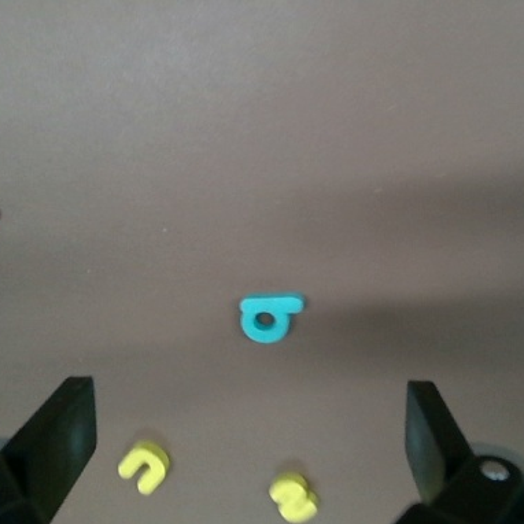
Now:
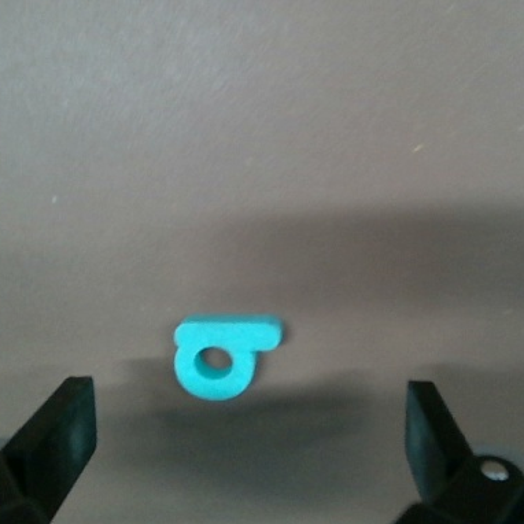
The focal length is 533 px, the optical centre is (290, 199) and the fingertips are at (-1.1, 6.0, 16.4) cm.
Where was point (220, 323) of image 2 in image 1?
[267, 298]
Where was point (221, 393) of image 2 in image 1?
[269, 338]
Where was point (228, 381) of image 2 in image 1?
[273, 332]
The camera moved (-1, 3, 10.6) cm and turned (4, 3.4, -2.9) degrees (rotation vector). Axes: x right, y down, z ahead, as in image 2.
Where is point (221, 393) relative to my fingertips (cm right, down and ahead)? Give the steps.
Same point in image 1: (269, 338)
Lens distortion: small, but the parallax is too slight for a reliable depth
Estimated depth ~ 16.2 cm
Right of the camera = (x - centre x) * depth / focal length = (221 - 290) * 16.2 / 533 = -2.1 cm
Down from the camera = (y - centre y) * depth / focal length = (393 - 199) * 16.2 / 533 = 5.9 cm
Offset = (right, down, depth) - fingertips = (-2.1, 5.9, 16.2) - (-1.1, 6.0, 16.4) = (-1.0, -0.1, -0.2) cm
Would closing now pinch that exact spot? yes
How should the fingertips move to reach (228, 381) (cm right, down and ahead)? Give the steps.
Same point in image 1: (273, 332)
Lens distortion: small, but the parallax is too slight for a reliable depth
Estimated depth ~ 16.1 cm
Right of the camera = (x - centre x) * depth / focal length = (228 - 290) * 16.1 / 533 = -1.9 cm
Down from the camera = (y - centre y) * depth / focal length = (381 - 199) * 16.1 / 533 = 5.5 cm
Offset = (right, down, depth) - fingertips = (-1.9, 5.5, 16.1) - (-1.1, 6.0, 16.4) = (-0.8, -0.5, -0.3) cm
Would closing now pinch that exact spot? yes
